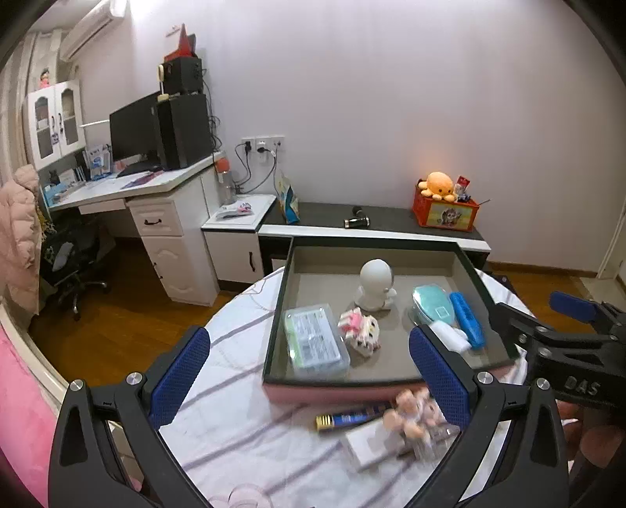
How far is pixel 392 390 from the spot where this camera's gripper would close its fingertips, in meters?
0.130

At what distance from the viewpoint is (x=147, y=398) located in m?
0.055

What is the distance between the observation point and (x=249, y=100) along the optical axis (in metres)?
1.066

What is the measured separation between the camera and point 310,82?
982mm

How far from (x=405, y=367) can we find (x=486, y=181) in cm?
142.3

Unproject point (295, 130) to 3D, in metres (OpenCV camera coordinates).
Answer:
(-0.059, -0.670, 1.146)

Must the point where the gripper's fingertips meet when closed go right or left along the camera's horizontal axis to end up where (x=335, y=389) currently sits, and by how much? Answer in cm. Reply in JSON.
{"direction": "right", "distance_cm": 2.5}

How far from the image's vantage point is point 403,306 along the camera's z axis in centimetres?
31.9

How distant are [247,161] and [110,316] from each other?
132.6 cm

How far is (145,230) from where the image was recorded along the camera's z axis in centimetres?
97.5

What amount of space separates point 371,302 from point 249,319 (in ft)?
0.537

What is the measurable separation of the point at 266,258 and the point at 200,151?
0.666m

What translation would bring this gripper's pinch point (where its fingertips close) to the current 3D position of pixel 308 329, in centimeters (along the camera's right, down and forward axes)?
(0.2, 4.5, 12.7)

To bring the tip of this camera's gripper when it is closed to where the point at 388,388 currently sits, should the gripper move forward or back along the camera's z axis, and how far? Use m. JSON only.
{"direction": "forward", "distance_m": 0.055}

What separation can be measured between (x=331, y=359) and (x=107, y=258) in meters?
2.363

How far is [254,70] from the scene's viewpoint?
0.962 meters

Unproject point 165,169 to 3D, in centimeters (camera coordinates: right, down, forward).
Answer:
(-70.2, -44.0, 99.4)

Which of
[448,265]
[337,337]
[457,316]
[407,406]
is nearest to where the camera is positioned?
[407,406]

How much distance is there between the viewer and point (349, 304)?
32.8cm

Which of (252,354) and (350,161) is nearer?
(252,354)

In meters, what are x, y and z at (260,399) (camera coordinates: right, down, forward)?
(-0.049, 0.151, 0.220)

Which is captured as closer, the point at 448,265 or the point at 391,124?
the point at 448,265

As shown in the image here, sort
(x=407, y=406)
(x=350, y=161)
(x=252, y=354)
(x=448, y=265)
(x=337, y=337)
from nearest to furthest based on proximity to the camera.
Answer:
(x=407, y=406), (x=337, y=337), (x=252, y=354), (x=448, y=265), (x=350, y=161)

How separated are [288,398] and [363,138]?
123.0cm

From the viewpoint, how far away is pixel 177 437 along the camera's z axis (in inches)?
6.74

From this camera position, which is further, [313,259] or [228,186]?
[228,186]

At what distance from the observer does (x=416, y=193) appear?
1186 millimetres
